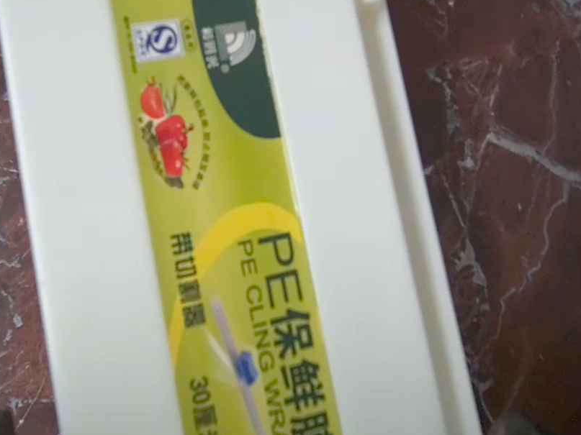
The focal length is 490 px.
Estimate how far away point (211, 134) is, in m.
0.10
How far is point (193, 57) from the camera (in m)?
0.10
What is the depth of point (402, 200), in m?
0.11
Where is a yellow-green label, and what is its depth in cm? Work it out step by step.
Pixel: (254, 382)
Edge pixels: (160, 287), (308, 262)
Size in pixels = √((308 - 160)² + (287 - 262)²) = 150 px
Actual size ≈ 3.1 cm
Depth = focal length × actual size / size in pixels = 490 × 3.1 / 150 = 10.1 cm
